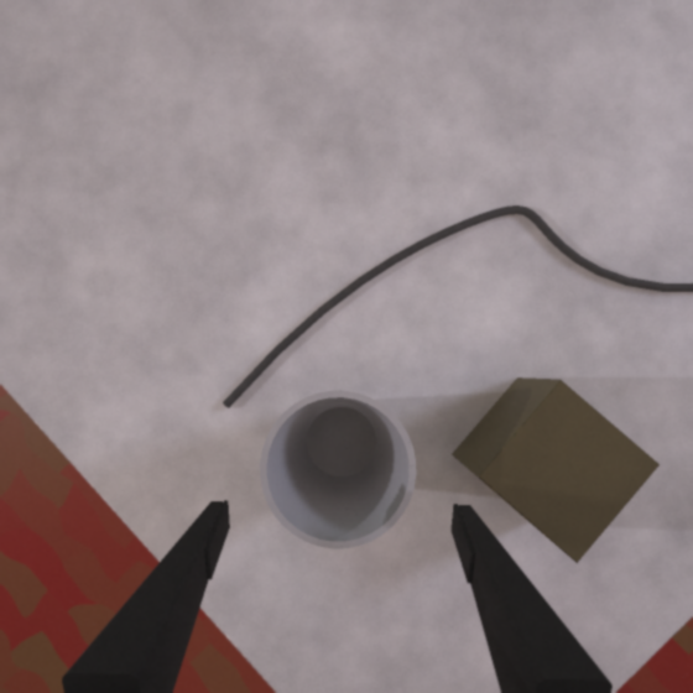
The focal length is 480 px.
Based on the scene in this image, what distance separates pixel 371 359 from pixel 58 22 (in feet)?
0.962

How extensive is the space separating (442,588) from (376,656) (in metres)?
0.056

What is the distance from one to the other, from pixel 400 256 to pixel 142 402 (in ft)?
0.593

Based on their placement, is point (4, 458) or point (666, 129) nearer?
point (666, 129)

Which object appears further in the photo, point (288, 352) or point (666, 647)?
point (666, 647)

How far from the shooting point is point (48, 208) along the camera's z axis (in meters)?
0.300

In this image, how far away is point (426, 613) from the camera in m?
0.285

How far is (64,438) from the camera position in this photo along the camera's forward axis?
0.960ft

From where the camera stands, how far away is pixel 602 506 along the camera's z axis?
22.7cm

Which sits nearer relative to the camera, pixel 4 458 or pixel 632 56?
pixel 632 56

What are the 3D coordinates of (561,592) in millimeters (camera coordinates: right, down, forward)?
(128, 146, 285)

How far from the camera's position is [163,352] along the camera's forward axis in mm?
295

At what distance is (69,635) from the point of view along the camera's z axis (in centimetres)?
88.6

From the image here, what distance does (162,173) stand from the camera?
300mm

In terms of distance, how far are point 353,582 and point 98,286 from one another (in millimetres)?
239

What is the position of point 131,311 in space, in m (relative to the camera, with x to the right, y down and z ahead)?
(-0.133, -0.022, 0.296)

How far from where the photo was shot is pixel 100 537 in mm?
894
